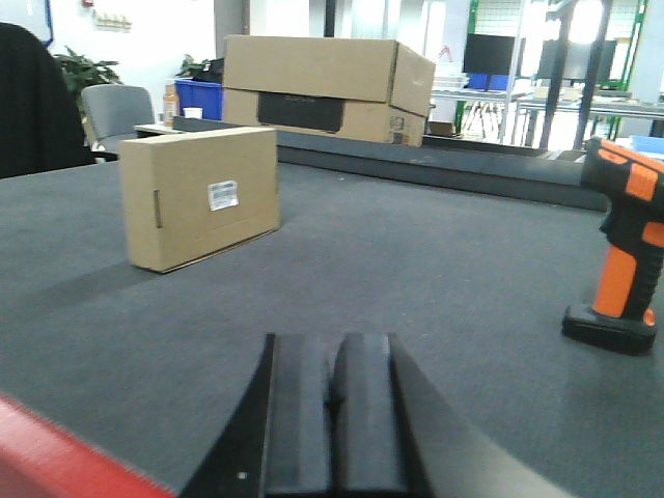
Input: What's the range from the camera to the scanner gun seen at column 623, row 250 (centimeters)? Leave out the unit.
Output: 45.7
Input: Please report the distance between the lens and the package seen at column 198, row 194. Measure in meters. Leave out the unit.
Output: 0.613
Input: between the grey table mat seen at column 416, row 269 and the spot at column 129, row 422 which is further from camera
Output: grey table mat seen at column 416, row 269
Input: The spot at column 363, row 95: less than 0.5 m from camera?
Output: no
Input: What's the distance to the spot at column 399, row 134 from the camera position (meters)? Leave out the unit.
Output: 1.272
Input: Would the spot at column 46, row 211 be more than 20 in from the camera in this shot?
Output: yes
